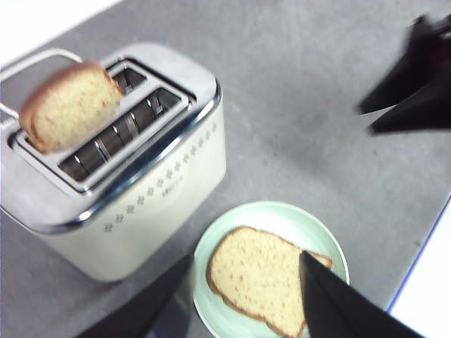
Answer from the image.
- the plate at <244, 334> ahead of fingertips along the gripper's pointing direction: 22.1 centimeters
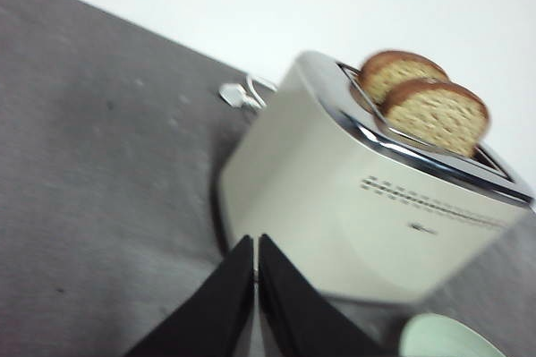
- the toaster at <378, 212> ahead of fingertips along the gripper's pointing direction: 17.5 centimeters
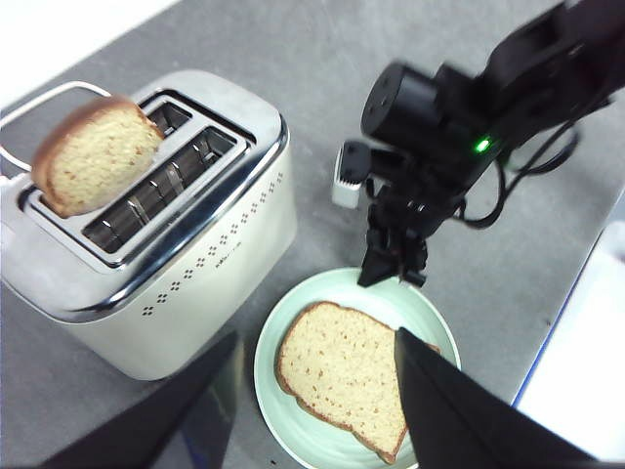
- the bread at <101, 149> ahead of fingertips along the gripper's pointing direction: 25.1 centimeters
